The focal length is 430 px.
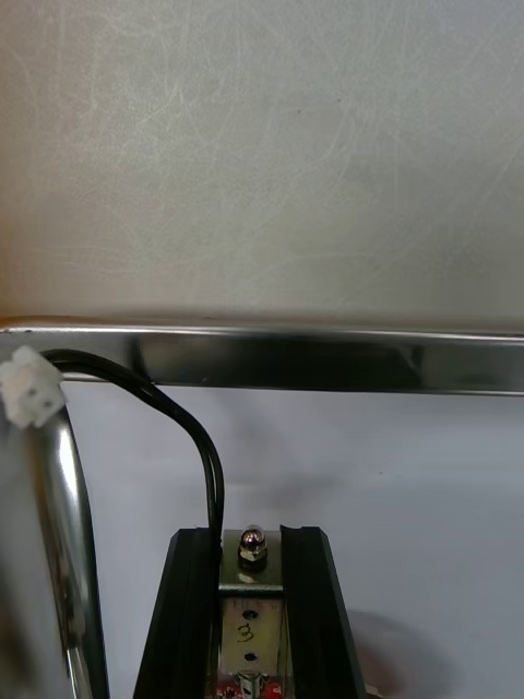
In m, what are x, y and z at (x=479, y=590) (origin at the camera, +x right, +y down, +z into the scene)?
(0.069, 0.076, 0.129)

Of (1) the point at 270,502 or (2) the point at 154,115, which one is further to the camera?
(1) the point at 270,502

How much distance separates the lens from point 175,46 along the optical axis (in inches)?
3.45

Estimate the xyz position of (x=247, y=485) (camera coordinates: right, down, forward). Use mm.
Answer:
(-1, 41, 119)

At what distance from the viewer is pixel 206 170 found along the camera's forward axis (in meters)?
0.095

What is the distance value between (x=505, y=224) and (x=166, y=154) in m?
0.078

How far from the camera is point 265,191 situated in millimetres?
96

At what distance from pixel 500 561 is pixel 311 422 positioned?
0.243 ft

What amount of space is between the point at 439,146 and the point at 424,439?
0.071m

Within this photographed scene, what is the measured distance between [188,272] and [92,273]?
0.077ft

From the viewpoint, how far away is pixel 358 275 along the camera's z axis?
0.101 meters

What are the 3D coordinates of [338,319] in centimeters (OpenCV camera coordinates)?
(2.1, -0.5, 10.5)

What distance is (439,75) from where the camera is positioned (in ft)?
0.289

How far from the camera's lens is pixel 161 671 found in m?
0.066

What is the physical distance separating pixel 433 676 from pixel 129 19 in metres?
0.206

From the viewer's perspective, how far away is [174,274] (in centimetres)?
10.3

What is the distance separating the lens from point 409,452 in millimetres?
114

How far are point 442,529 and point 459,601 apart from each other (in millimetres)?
29

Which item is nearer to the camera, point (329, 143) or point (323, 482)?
point (329, 143)

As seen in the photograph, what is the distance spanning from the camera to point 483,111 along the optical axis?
3.54 inches
